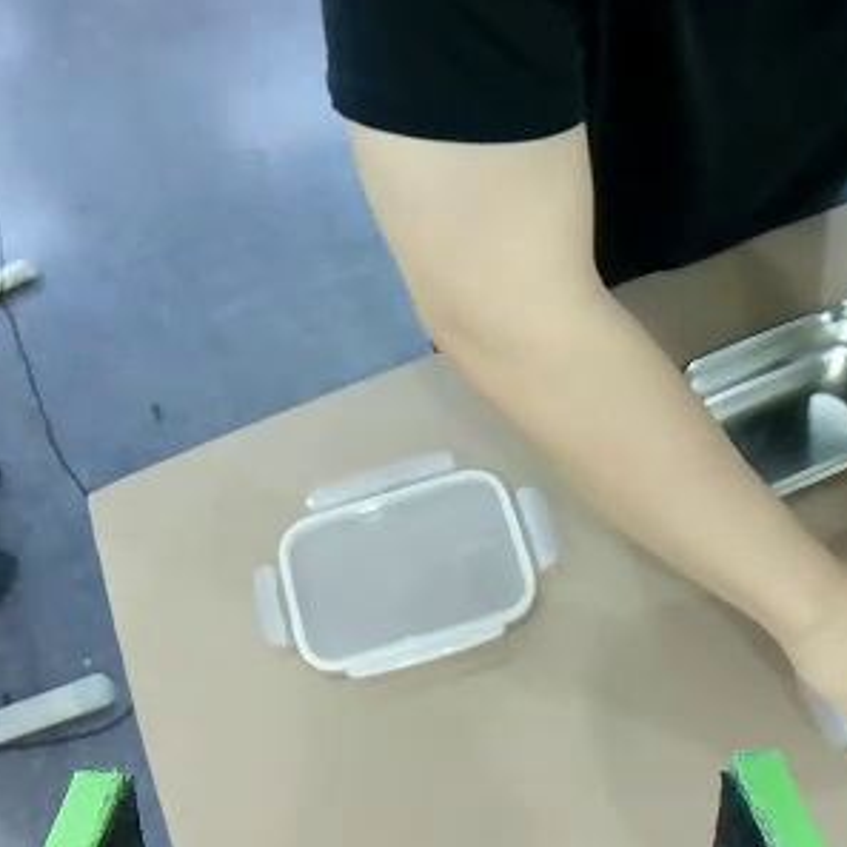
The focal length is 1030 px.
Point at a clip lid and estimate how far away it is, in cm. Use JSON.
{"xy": [400, 571], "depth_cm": 79.6}
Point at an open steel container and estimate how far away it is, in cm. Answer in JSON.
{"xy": [808, 397], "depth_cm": 81.4}
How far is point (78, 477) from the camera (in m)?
1.917
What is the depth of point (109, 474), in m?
1.906
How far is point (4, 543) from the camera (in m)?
1.881
